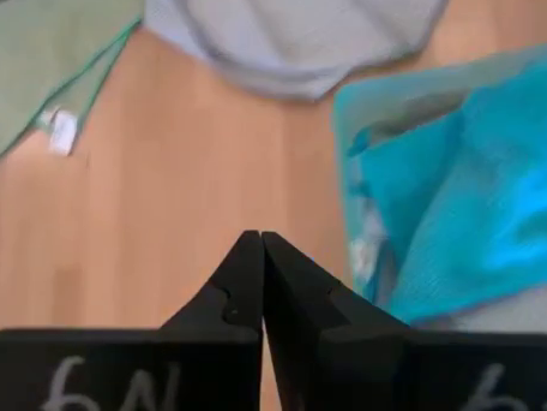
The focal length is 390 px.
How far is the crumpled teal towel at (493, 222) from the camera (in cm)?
26.6
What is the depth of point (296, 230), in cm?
36.3
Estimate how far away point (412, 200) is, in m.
0.291
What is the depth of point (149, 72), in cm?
46.2
